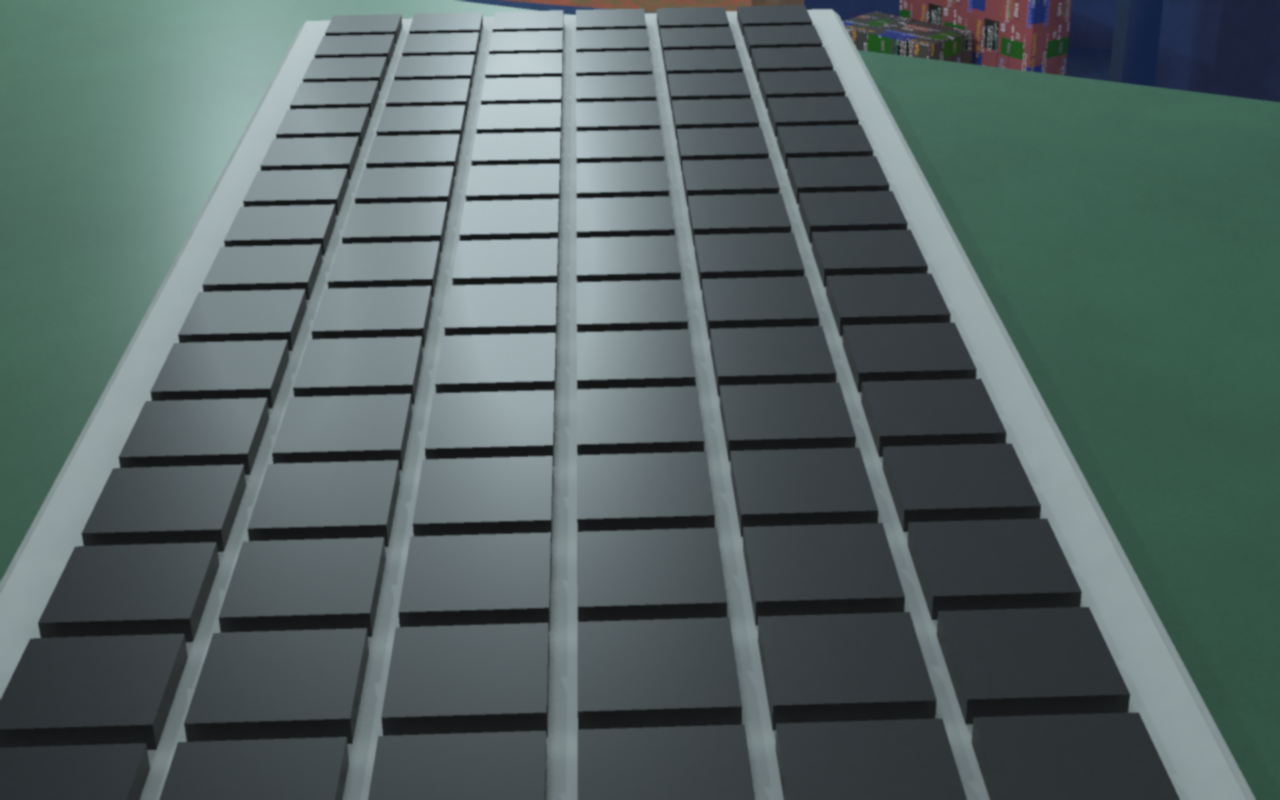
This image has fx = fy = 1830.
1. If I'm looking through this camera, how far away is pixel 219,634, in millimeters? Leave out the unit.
191
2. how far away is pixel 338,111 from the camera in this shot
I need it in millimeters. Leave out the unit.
360
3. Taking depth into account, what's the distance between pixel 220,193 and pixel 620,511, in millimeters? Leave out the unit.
143
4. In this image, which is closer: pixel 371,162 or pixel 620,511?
pixel 620,511
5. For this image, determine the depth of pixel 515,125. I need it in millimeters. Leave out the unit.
350
